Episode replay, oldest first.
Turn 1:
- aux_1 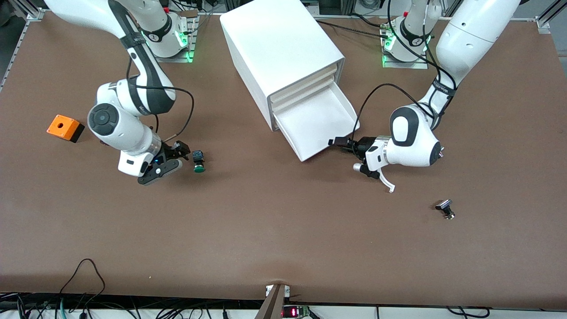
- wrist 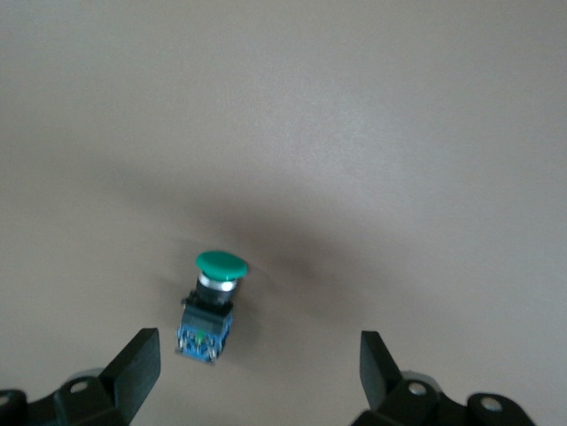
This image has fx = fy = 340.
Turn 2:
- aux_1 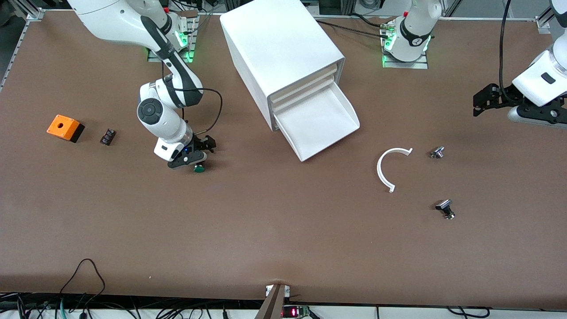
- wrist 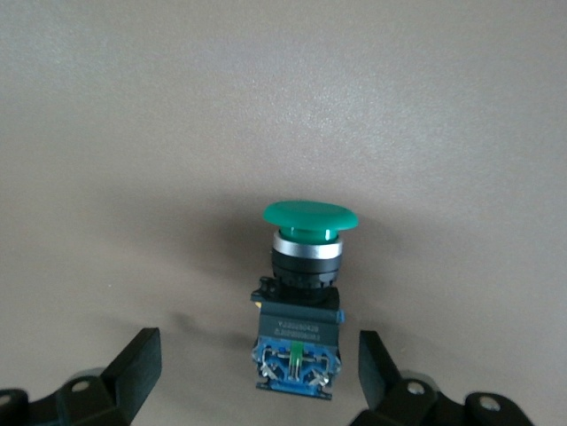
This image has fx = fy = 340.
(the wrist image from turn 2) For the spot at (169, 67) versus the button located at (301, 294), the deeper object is the spot at (169, 67).
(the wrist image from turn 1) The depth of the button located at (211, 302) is 10 inches.
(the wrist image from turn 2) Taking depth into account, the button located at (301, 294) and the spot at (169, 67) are 5 inches apart.
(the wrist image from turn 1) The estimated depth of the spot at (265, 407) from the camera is 11 inches.
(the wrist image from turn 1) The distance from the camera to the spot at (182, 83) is 10 inches.
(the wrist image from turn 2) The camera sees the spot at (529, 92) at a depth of 6 inches.
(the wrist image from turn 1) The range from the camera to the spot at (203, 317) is 10 inches.
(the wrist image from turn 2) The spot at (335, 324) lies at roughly 5 inches from the camera.
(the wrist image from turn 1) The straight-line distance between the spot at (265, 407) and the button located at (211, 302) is 4 inches.
